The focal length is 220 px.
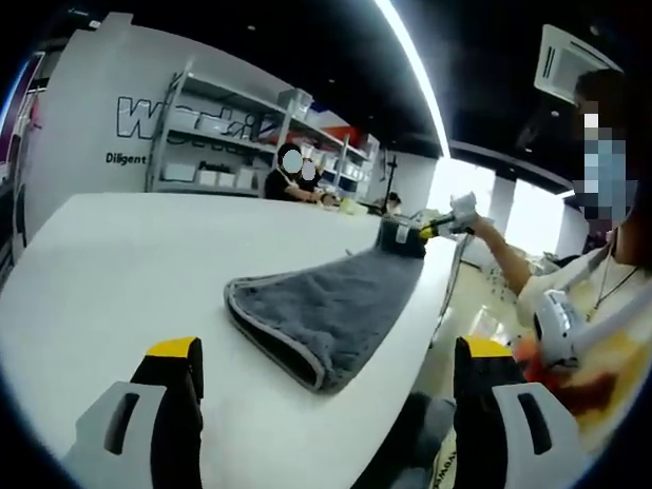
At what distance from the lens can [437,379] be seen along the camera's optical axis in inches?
46.76

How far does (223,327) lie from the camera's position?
0.641 feet

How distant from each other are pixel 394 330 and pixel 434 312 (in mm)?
117

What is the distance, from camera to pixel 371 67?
2.497 m

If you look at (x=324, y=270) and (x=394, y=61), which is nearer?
(x=324, y=270)

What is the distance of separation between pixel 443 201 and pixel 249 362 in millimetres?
6385

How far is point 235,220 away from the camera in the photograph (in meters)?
0.648

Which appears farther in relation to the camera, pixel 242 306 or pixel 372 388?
pixel 242 306

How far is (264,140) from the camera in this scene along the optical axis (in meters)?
3.035

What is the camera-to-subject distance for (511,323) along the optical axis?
2165 millimetres

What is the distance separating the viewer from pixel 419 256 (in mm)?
629

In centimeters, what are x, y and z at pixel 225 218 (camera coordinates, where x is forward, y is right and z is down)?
(63.4, -30.9, -7.9)

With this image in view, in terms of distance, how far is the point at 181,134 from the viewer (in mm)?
2038

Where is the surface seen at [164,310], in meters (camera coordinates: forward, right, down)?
(0.182, -0.170, 0.069)

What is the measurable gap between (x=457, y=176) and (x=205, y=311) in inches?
257.31

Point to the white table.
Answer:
[112,265]

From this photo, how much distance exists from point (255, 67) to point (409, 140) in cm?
446.9

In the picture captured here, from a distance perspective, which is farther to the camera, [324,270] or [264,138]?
[264,138]

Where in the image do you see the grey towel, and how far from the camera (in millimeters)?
[323,307], 257 millimeters
